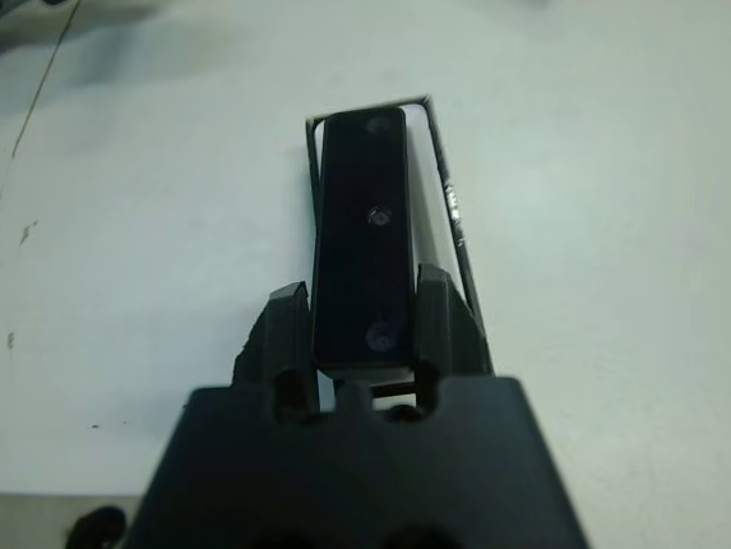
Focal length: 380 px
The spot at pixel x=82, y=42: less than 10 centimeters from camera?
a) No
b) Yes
a
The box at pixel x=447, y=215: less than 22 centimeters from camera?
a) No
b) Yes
b
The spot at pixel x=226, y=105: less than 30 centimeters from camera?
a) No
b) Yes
b
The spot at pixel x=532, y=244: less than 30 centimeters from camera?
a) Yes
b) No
a
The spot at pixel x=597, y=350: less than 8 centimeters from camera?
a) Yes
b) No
b
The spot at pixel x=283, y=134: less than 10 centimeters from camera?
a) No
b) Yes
a
